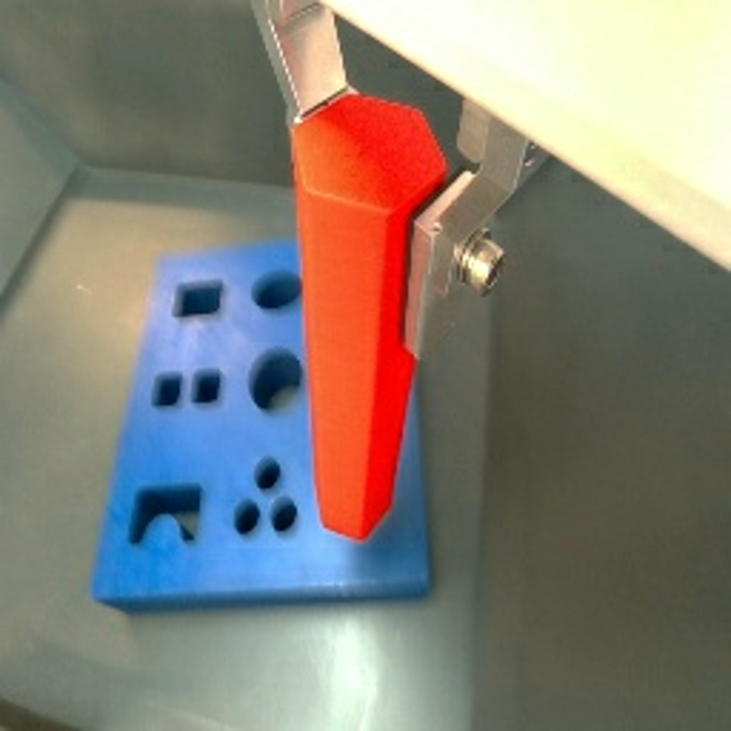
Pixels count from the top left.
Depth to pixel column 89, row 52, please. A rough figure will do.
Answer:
~18 inches
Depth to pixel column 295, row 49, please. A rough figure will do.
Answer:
~5 inches
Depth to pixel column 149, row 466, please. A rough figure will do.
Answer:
~13 inches
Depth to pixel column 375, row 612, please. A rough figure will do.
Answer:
~13 inches
